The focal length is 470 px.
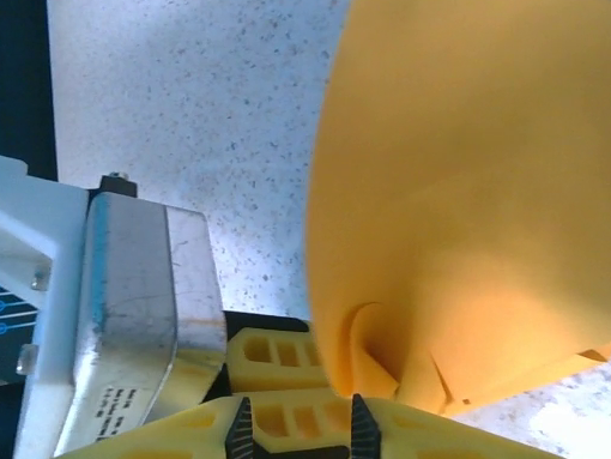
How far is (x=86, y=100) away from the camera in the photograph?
51.1cm

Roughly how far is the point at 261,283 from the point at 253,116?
85 millimetres

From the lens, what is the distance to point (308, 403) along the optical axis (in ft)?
0.469

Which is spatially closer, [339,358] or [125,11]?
[339,358]

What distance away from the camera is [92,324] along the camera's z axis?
75 mm

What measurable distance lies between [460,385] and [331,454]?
43 millimetres

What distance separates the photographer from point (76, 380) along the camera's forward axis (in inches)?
3.20

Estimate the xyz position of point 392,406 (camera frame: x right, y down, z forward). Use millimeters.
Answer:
(15, 32, 82)

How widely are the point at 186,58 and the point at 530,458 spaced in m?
0.292

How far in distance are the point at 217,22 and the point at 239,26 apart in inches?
1.02

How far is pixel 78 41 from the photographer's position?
1.708 feet

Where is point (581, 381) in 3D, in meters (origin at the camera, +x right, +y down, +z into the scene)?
(0.072, 0.040, 0.121)

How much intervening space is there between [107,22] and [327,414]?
421 millimetres

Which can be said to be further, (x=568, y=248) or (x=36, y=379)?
(x=568, y=248)

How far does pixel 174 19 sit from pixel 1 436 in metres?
0.266

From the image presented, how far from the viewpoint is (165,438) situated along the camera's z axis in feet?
0.230

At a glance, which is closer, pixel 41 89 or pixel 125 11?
pixel 125 11

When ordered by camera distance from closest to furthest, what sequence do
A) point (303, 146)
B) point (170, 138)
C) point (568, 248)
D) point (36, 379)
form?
point (36, 379) → point (568, 248) → point (303, 146) → point (170, 138)

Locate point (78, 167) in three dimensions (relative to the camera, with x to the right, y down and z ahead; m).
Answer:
(-0.277, -0.076, 0.566)

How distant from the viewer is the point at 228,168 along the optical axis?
0.866 feet

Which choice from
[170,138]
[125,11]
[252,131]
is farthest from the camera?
[125,11]

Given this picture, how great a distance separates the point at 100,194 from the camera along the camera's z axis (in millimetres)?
95

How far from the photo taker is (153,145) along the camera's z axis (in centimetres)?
35.3
